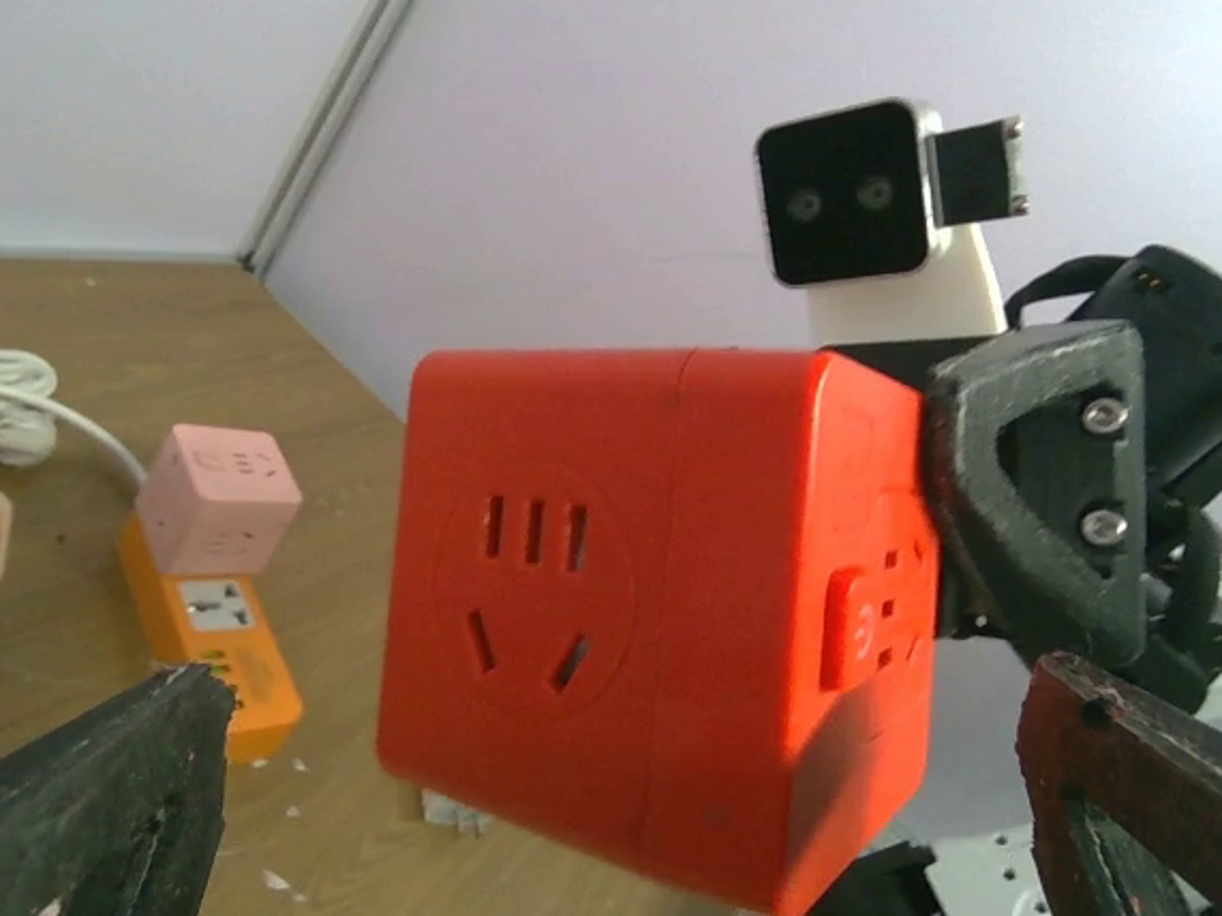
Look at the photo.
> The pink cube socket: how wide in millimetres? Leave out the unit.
90
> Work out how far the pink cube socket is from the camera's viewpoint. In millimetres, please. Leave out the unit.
432
